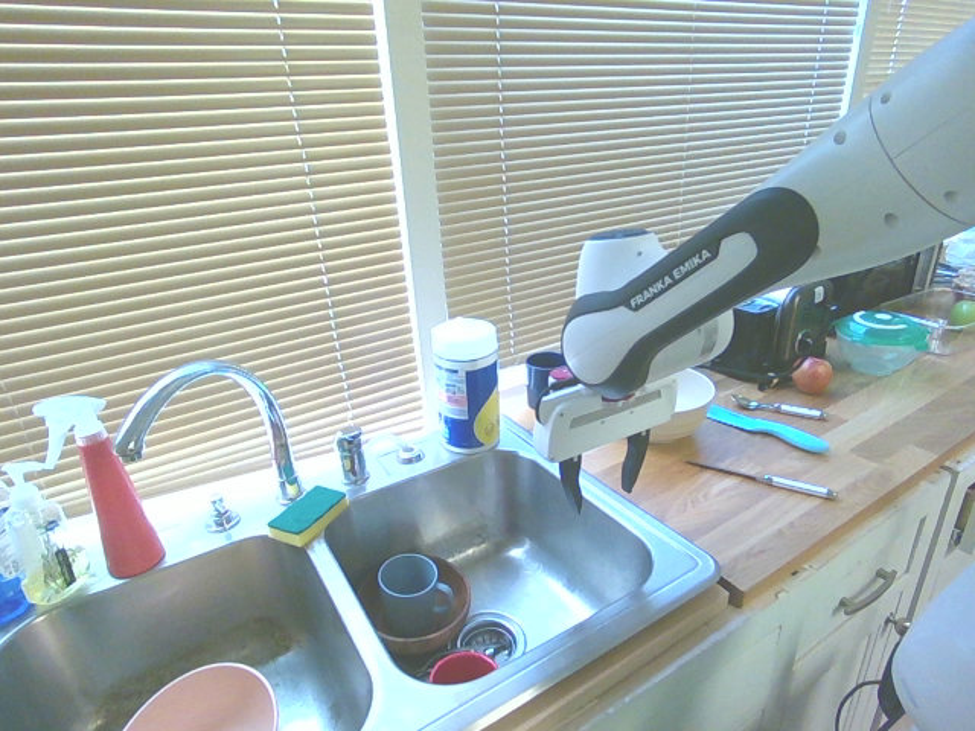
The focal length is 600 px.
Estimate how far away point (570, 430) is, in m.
0.695
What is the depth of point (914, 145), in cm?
35.7
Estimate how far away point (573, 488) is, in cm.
74.5
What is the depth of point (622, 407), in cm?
72.7
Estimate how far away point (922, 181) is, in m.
0.362
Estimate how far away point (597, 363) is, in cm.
53.7
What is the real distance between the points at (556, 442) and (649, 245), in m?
0.239
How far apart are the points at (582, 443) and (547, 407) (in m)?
0.070
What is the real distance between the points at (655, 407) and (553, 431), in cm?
15.4
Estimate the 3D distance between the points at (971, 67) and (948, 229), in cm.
9.6
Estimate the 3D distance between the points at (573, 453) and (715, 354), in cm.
20.4
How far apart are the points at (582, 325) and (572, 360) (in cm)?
3.6
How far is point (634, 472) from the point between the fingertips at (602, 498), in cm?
5.4
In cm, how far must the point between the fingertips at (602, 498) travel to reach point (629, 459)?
6.4
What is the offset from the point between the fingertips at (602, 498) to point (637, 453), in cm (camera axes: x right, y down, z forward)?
4.2, -6.2, -1.5
